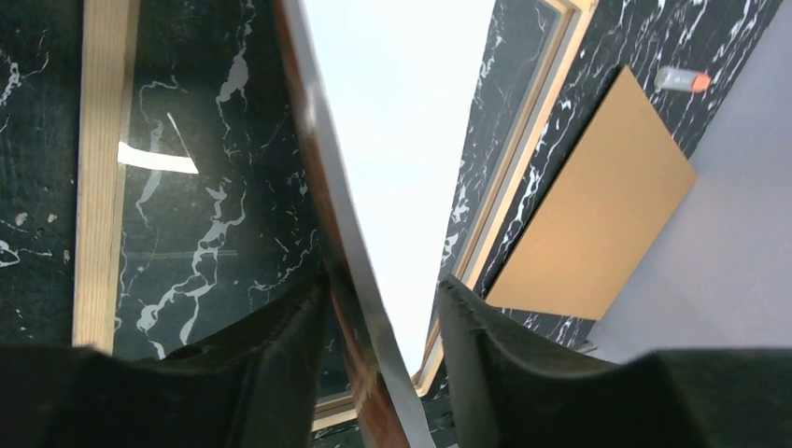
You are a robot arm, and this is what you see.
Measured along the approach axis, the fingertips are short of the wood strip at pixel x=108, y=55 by nine centimetres.
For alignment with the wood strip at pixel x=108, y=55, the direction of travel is left.
